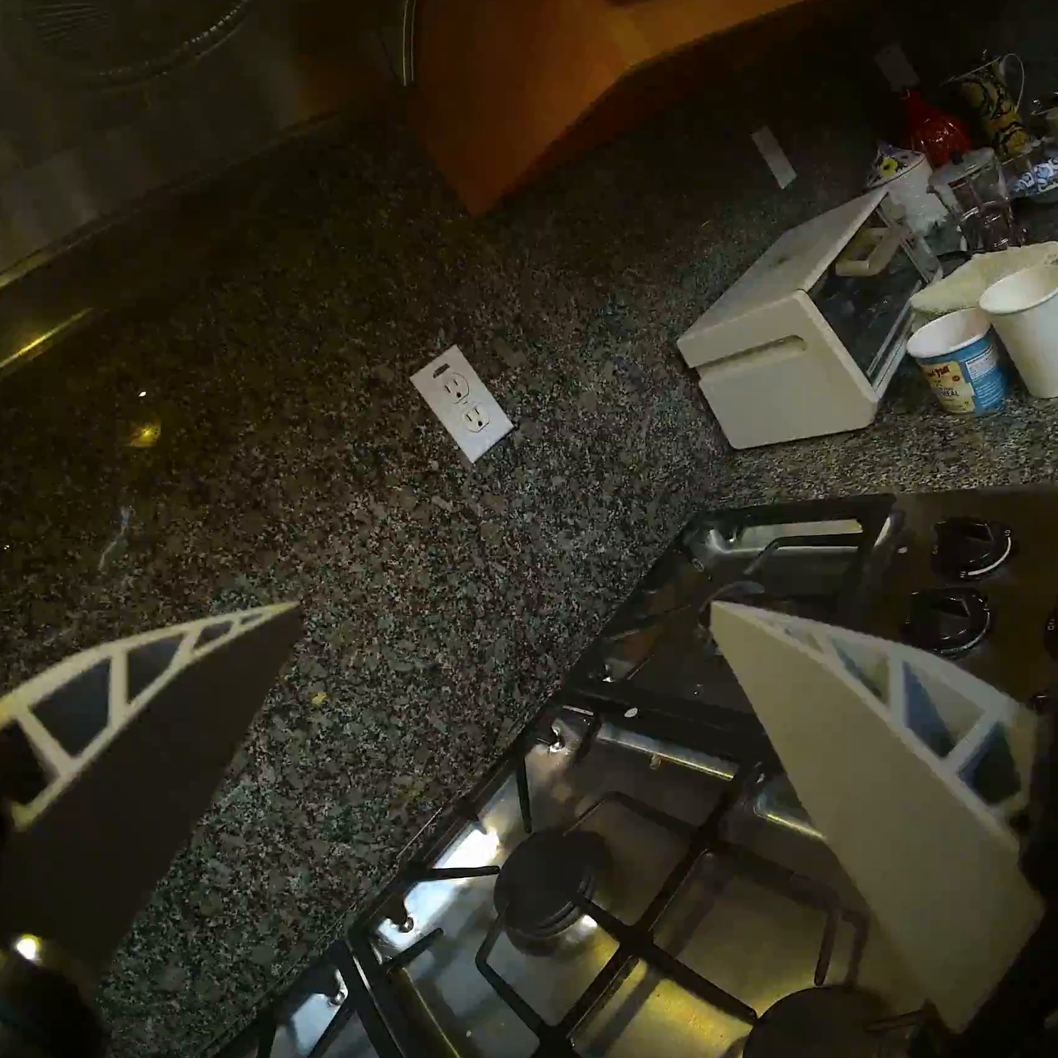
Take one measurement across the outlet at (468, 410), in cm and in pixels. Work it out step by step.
Physical size ≈ 11.3 cm
Opposite edges: (431, 360), (493, 445)
Apparent size = √((493 - 431)² + (445 - 360)²) = 105 px
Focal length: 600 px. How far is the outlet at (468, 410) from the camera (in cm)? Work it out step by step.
Depth = focal length · physical size / apparent size = 600 · 11.3 / 105 = 64.6 cm
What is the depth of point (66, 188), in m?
0.418
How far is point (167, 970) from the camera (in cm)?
42.8
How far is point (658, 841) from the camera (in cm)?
38.9
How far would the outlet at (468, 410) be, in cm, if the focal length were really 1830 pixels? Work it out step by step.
Depth = focal length · physical size / apparent size = 1830 · 11.3 / 105 = 196.9 cm
